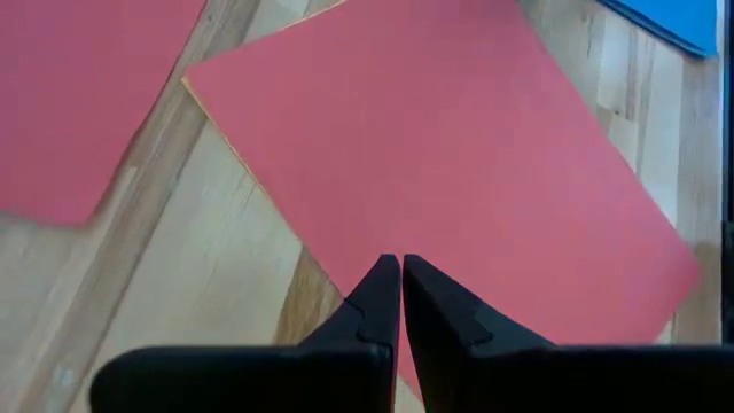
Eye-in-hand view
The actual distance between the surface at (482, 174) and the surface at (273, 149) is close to 133 millimetres.
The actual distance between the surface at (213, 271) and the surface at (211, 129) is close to 74 millimetres.
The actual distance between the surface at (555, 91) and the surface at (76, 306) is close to 322 millimetres.
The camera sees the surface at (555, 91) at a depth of 278 millimetres.
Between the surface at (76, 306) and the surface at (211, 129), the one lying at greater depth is the surface at (211, 129).
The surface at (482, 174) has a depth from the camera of 243 millimetres.
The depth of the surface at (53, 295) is 160 millimetres.
